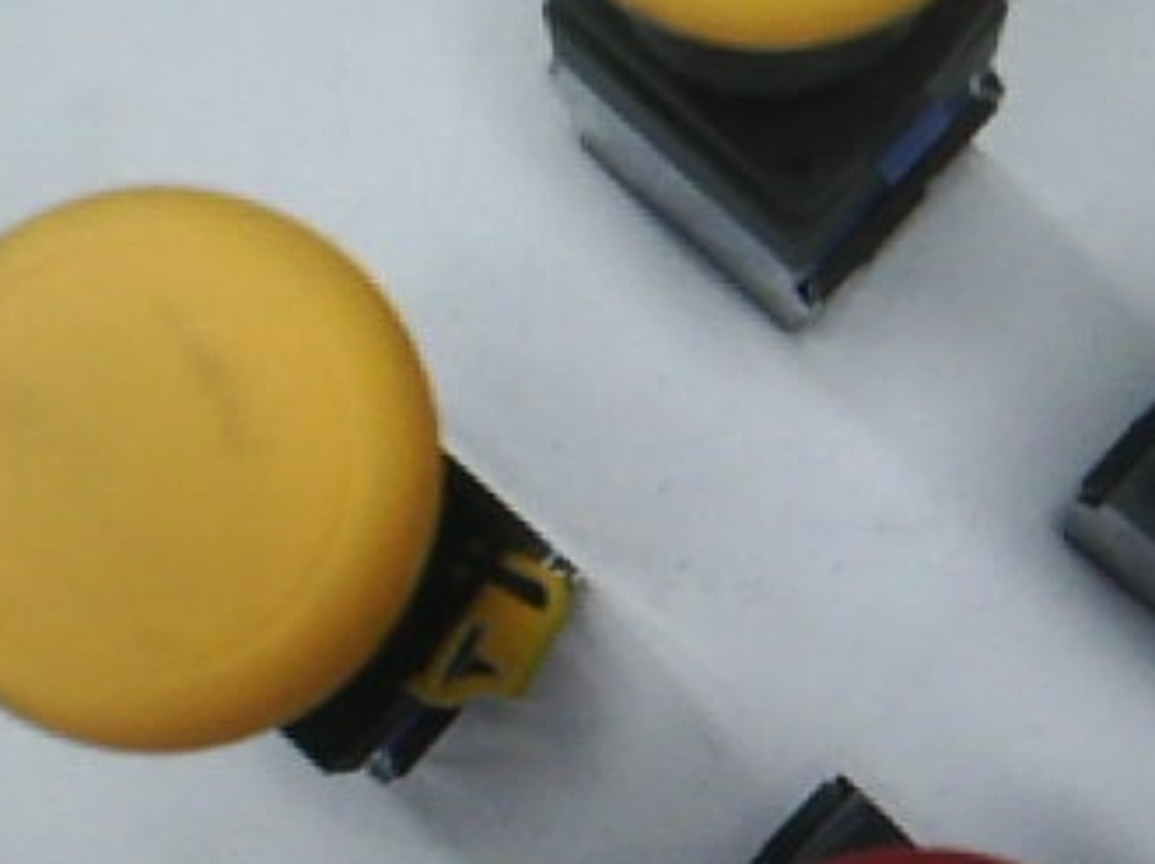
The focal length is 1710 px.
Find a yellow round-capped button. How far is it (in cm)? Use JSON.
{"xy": [162, 466], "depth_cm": 11.3}
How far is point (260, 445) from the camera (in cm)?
11.3
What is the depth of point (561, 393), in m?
0.188
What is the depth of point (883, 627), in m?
0.184
